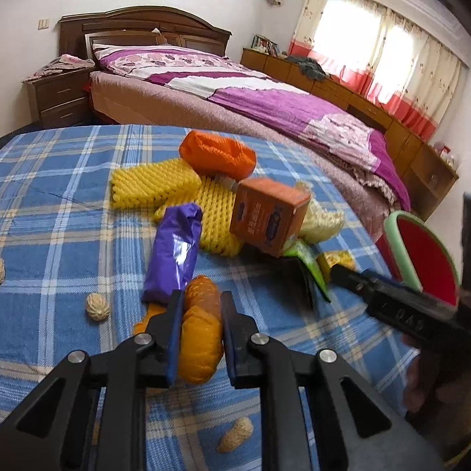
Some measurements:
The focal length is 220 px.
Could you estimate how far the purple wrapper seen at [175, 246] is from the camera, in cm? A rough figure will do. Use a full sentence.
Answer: From where the picture was taken, the purple wrapper seen at [175, 246] is about 15 centimeters away.
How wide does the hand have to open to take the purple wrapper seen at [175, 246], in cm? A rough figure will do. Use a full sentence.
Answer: The purple wrapper seen at [175, 246] has a width of 3 centimeters.
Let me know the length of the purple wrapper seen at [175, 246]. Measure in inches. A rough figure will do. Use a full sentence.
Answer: The object referred to as the purple wrapper seen at [175, 246] is roughly 3 inches long.
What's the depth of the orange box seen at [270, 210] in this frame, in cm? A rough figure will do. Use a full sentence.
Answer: From the viewpoint of this photo, the orange box seen at [270, 210] is 15 centimeters away.
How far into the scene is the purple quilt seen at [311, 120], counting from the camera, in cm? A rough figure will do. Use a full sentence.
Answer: The depth of the purple quilt seen at [311, 120] is 68 centimeters.
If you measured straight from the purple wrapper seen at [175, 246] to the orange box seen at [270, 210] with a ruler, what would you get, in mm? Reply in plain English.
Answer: Straight-line distance, the purple wrapper seen at [175, 246] to the orange box seen at [270, 210]: 71 millimeters.
